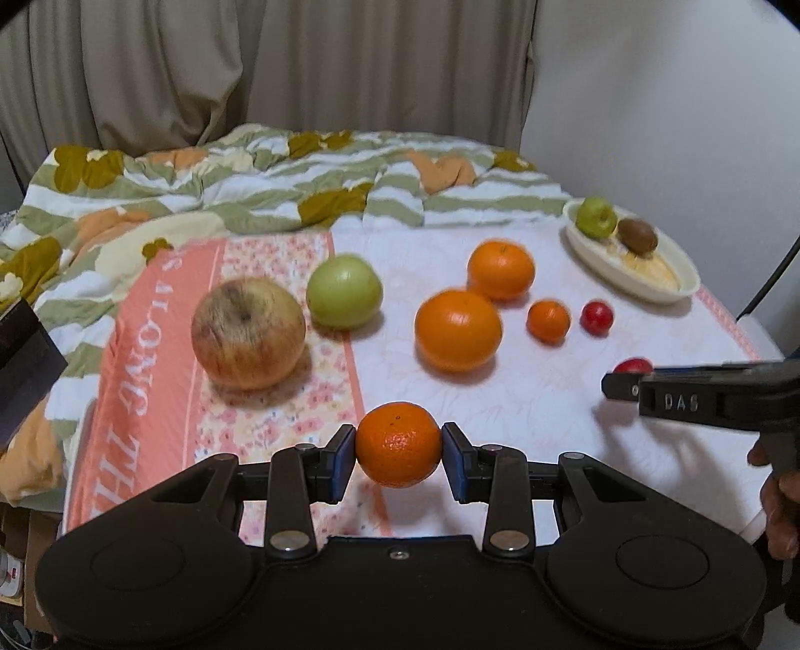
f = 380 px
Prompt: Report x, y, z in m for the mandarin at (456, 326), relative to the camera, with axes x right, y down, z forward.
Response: (0.035, -0.014, 0.232)

